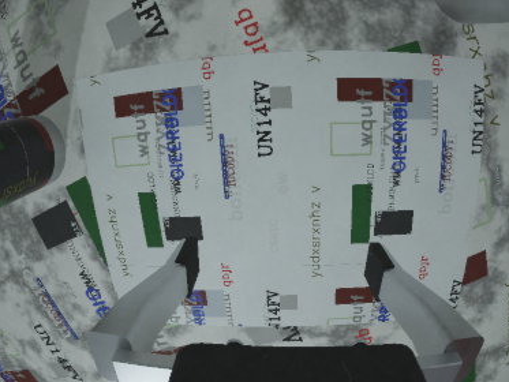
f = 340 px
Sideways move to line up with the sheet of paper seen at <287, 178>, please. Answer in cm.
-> Right 0.5 cm.
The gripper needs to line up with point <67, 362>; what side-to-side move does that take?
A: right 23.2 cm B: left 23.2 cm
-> B: left 23.2 cm
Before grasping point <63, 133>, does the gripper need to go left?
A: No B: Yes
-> B: Yes
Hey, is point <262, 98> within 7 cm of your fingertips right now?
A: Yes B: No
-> B: No
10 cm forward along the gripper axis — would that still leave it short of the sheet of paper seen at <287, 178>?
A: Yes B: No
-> B: No
